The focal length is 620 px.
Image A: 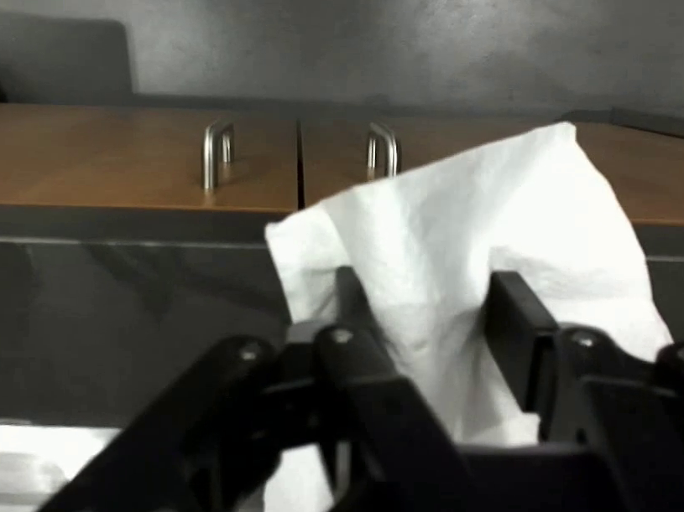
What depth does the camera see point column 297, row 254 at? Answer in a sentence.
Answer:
Its depth is about 16.6 cm.
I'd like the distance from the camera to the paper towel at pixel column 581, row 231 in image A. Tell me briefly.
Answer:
Looks like 17.5 cm.
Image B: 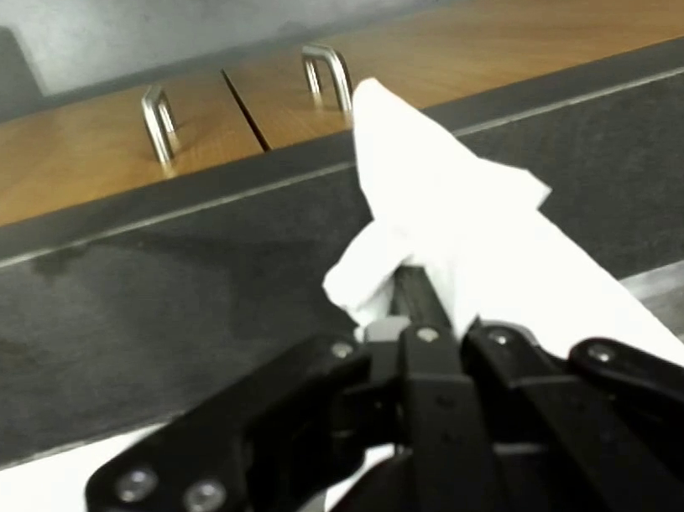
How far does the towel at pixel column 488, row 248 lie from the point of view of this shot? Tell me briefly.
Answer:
Approximately 17.1 cm.
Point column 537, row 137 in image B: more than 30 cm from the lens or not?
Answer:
No
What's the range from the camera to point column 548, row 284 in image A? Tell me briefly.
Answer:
Maybe 17.5 cm.
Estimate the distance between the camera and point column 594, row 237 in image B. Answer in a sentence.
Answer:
I'd say 18.2 cm.
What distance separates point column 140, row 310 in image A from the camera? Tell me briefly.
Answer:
Close to 16.8 cm.
